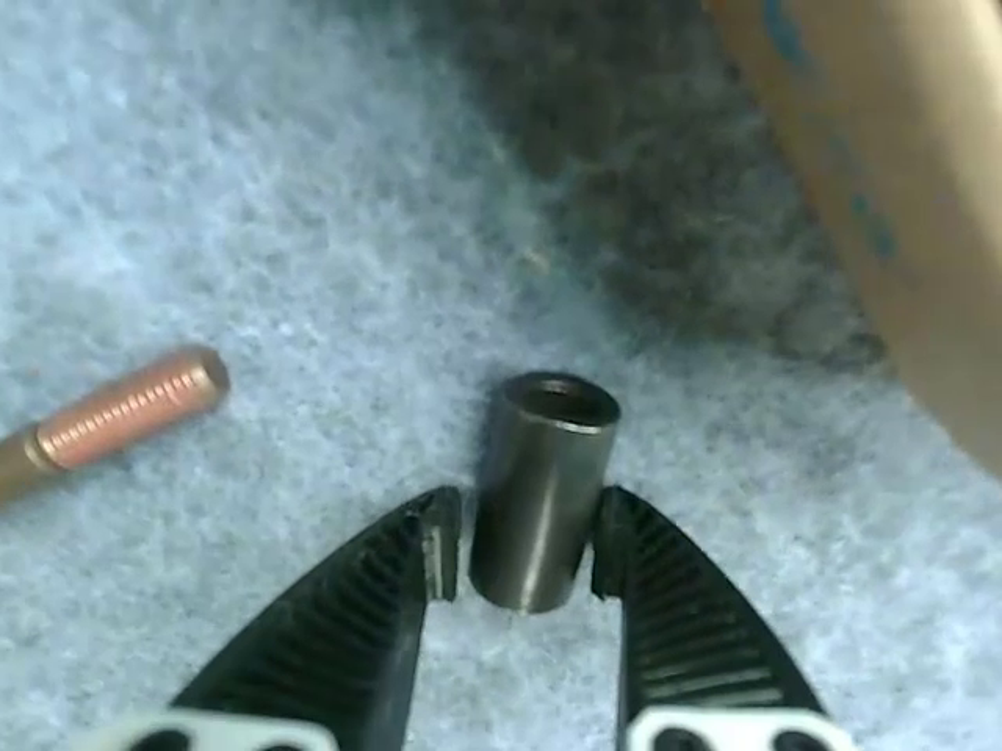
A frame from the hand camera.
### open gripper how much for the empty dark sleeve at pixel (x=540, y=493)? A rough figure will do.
2 cm

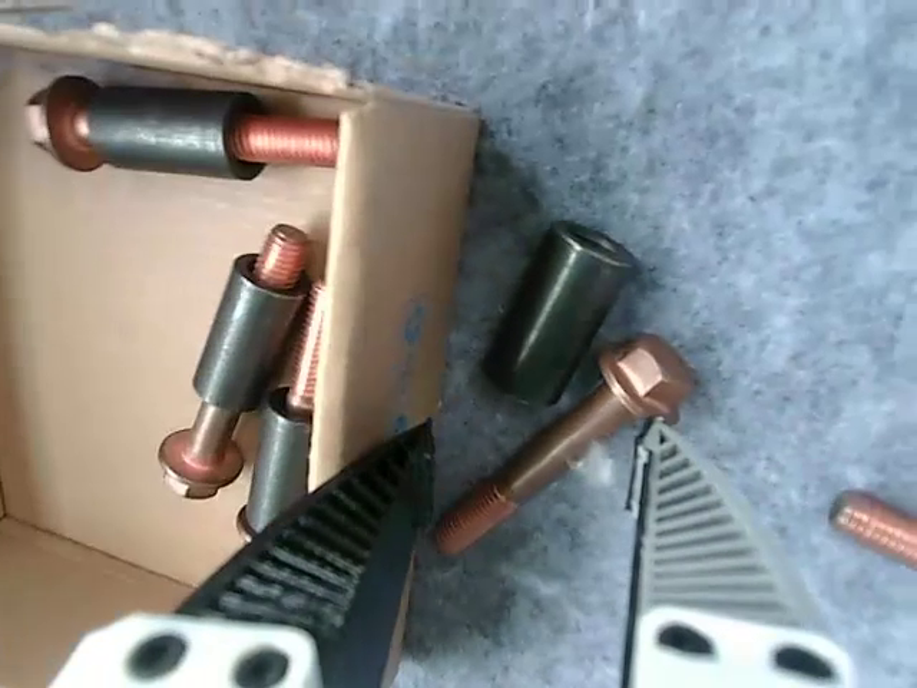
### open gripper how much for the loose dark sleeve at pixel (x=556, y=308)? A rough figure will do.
2 cm

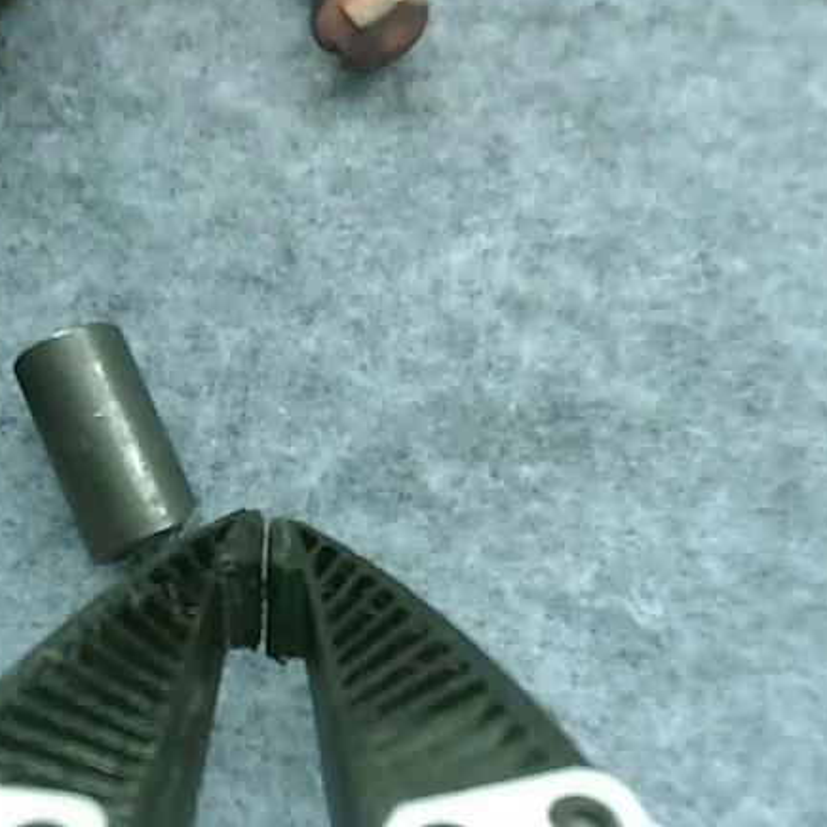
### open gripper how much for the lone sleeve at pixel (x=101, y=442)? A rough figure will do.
2 cm

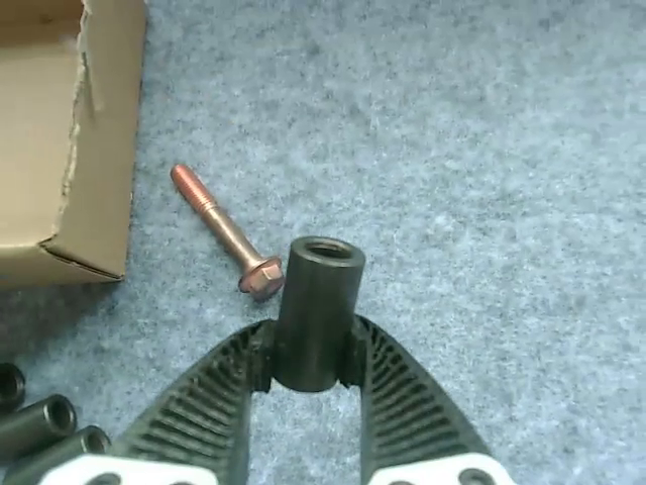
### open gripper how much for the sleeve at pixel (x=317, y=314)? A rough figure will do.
2 cm

